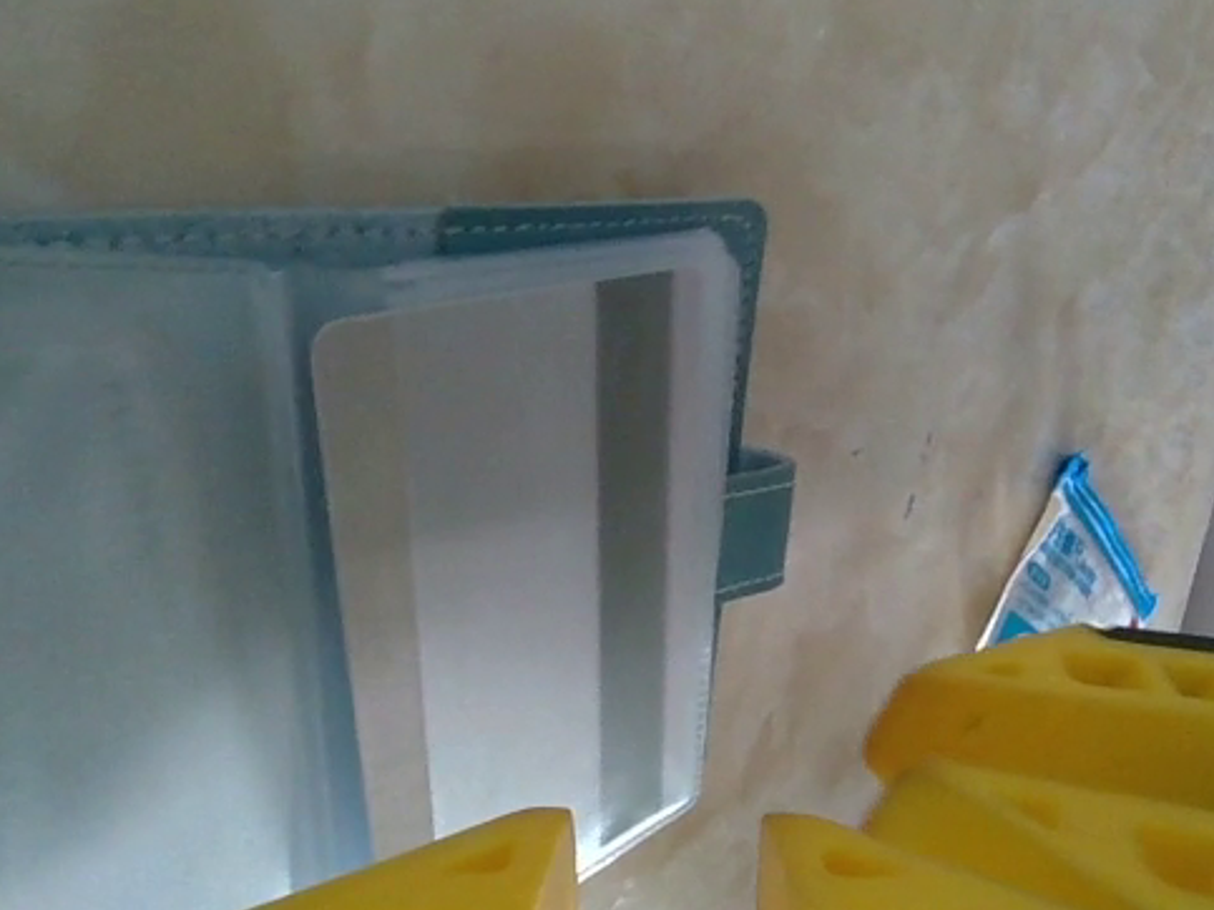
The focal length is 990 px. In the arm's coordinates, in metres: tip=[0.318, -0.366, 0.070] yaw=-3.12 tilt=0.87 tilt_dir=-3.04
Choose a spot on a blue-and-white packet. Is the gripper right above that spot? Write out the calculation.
Blue-and-white packet: at (1077, 554)
Where the gripper would land: (410, 703)
Error right in the picture ≈ 0.253 m
Error up in the picture ≈ -0.071 m (measured in the arm's xy plane; from this camera angle, the point appears above the landing spot)
Picture right, in the arm's axes = (cos(yaw), sin(yaw)) = (cos(-3.12), sin(-3.12)) = (-1.000, -0.022)
Picture up, in the arm's axes = (-sin(yaw), cos(yaw)) = (0.022, -1.000)
Move = error right · picture right + error up · picture up = 0.253 · (-1.000, -0.022) + (-0.071) · (0.022, -1.000) = (-0.255, 0.065) m
Target = tip + move = (0.318, -0.366) + (-0.255, 0.065) = (0.063, -0.301) m
Distance to move = √((-0.255)² + 0.065²) = 0.263 m
Lined up (within 0.02 m)? 0.263 ≥ 0.02, so no
